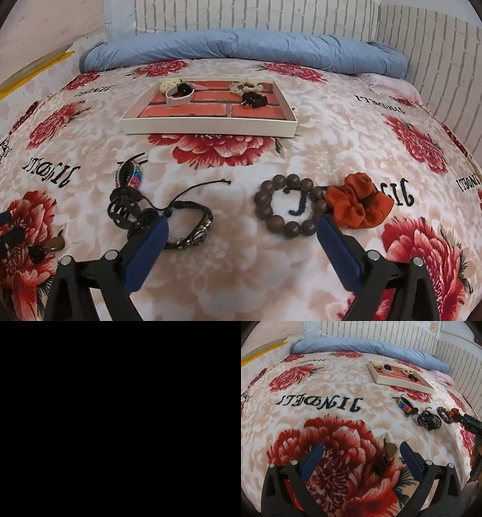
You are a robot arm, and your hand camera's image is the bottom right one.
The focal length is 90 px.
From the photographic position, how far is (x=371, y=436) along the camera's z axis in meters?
0.177

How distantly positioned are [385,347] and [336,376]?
0.761 meters

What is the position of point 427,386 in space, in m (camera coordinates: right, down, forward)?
(0.372, -0.171, 0.407)

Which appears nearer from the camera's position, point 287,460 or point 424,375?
point 287,460

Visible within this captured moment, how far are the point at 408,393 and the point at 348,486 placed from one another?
1.198 ft

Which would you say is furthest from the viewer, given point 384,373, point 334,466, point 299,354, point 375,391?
point 299,354

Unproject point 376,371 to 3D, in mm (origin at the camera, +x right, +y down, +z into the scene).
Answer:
(77, -225, 416)

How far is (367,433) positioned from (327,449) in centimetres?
8.2

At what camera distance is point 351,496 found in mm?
94

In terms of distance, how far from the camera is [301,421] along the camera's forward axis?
175 mm

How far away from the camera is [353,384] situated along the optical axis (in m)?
0.300

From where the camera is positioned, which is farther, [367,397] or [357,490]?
[367,397]

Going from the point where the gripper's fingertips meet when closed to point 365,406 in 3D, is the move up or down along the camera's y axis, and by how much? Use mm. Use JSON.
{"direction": "up", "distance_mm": 63}

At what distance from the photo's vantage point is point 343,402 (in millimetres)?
232

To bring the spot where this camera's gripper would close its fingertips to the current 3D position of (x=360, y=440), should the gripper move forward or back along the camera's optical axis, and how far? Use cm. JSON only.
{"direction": "forward", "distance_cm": 3.5}

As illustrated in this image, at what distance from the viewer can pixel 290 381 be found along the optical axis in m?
0.289

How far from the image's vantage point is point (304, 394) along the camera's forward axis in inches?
9.38

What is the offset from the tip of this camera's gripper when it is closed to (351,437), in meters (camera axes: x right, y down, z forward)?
(-0.017, 0.003, 0.036)

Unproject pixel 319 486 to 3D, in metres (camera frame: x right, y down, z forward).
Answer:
(-0.060, 0.099, 0.094)

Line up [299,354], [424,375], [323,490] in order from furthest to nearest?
[299,354]
[424,375]
[323,490]

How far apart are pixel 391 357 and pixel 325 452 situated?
998 mm

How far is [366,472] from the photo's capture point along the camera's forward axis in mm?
124

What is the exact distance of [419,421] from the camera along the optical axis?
0.703 ft

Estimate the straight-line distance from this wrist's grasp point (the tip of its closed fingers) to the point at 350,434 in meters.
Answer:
0.045

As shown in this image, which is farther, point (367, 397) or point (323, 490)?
point (367, 397)

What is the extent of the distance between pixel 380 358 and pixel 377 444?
2.347ft

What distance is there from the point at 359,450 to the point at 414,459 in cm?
9.6
